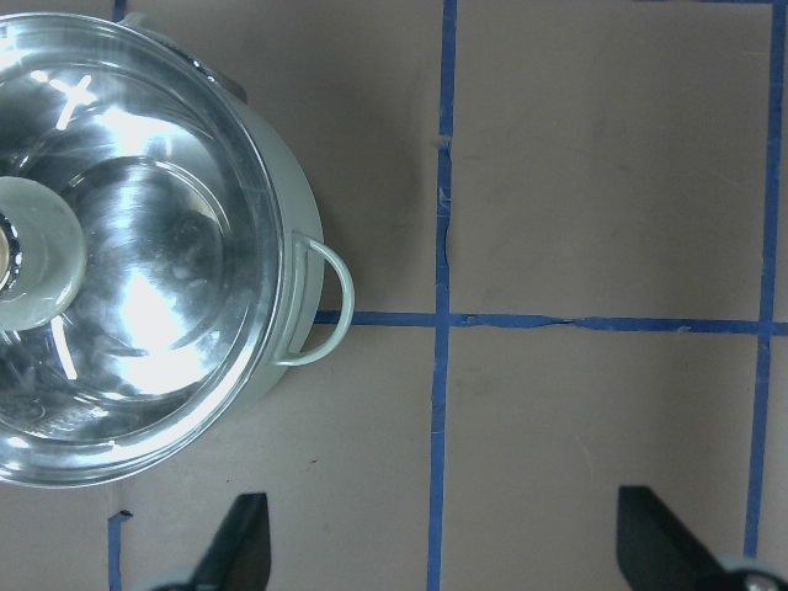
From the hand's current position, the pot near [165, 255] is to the left.
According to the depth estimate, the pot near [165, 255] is 37 cm from the camera.
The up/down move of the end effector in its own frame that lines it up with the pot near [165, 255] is 6 cm up.
